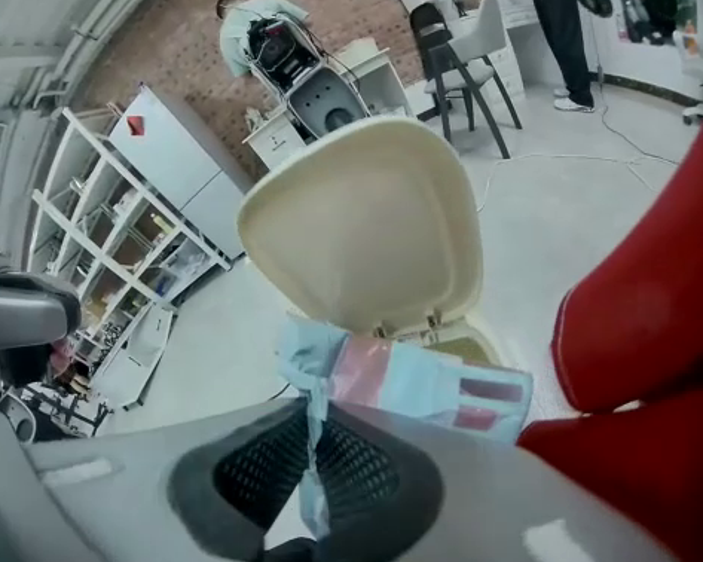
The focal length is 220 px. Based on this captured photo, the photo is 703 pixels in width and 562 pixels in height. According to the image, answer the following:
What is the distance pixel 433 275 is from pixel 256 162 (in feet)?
7.540

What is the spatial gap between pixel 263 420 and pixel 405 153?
163mm

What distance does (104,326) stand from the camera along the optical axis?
170.6 centimetres

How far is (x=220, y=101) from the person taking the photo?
4.946 feet

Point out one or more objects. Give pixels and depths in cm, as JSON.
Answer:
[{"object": "raised lid", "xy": [364, 229], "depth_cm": 17.8}]

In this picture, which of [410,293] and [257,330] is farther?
[257,330]

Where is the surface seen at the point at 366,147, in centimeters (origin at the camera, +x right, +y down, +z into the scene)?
(1.1, -8.1, 12.9)

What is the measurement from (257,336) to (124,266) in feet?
6.432

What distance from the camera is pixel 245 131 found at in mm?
1737

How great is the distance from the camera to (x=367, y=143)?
0.418 ft

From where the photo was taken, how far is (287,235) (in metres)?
0.178

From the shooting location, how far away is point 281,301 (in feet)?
3.949

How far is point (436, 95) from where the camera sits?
5.995ft

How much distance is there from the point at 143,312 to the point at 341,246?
95.19 inches

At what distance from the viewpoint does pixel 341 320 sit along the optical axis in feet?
0.915

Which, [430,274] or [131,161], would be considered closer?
[430,274]

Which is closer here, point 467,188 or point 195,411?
point 467,188

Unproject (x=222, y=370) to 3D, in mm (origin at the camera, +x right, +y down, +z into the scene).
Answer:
(-697, 499, 1046)
